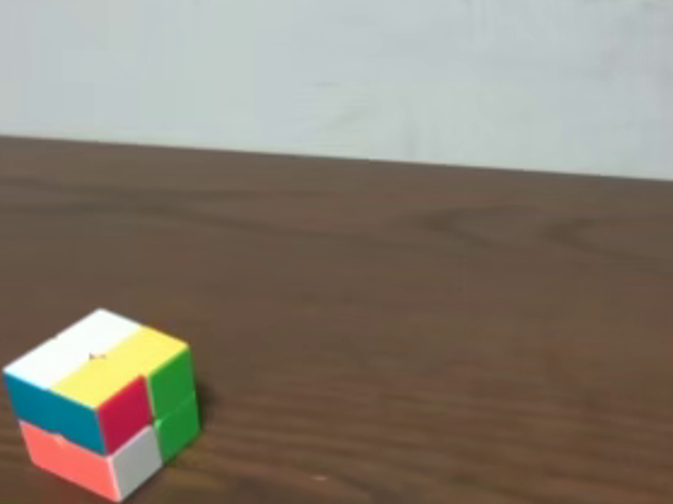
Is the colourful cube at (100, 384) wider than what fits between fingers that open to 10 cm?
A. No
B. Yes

A

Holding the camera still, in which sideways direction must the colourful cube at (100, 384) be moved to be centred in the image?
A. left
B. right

B

